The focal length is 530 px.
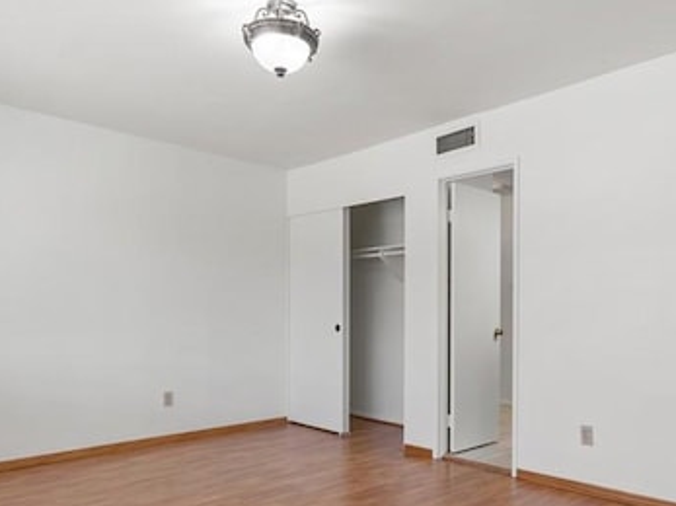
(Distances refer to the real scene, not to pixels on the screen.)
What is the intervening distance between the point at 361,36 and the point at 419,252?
74.2 inches

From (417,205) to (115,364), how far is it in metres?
2.85

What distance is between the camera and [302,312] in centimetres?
556

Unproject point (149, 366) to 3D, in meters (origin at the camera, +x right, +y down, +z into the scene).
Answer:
(-1.64, 1.02, 4.69)

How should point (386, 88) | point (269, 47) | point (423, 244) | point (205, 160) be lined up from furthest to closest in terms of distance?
point (205, 160)
point (423, 244)
point (386, 88)
point (269, 47)

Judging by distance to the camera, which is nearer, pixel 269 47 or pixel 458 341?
pixel 269 47

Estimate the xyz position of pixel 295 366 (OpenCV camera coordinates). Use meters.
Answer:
(-0.44, 1.22, 5.56)

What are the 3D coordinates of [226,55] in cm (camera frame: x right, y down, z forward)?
(-62, -110, 326)

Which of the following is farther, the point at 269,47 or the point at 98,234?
the point at 98,234

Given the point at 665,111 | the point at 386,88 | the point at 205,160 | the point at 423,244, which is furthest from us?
the point at 205,160

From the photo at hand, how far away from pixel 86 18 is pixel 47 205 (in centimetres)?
191

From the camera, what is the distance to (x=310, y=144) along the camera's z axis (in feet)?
16.3

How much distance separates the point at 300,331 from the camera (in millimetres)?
5547

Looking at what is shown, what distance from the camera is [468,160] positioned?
411cm

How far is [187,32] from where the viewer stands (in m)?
3.00

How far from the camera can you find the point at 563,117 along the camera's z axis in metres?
3.55

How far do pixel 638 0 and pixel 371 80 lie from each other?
1.53 m

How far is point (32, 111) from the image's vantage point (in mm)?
4329

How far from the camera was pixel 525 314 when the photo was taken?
3603mm

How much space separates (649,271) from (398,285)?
2.84 metres

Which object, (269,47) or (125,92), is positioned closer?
(269,47)

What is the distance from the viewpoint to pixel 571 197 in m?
3.46

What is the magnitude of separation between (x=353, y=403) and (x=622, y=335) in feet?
11.7
